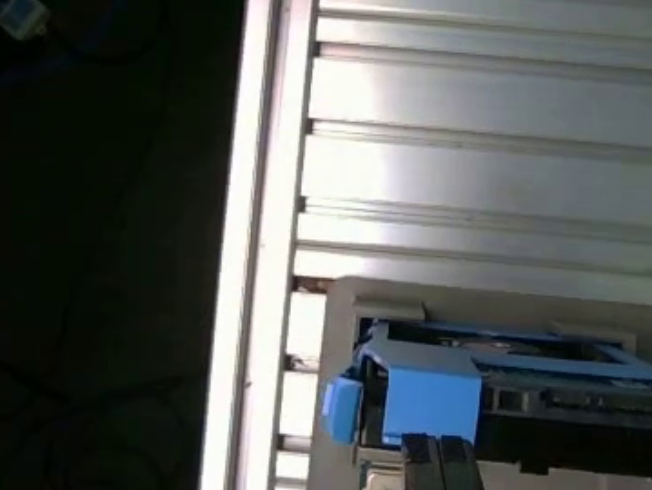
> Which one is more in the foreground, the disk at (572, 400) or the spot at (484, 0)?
The disk at (572, 400)
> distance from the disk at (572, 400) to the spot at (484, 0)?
22.6 centimetres
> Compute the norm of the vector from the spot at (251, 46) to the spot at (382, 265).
13.0 centimetres
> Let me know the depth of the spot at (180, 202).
122.0 centimetres
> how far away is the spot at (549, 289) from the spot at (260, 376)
15.1 centimetres
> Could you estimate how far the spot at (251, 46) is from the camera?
36.5 centimetres
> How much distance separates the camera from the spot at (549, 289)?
35.2 centimetres
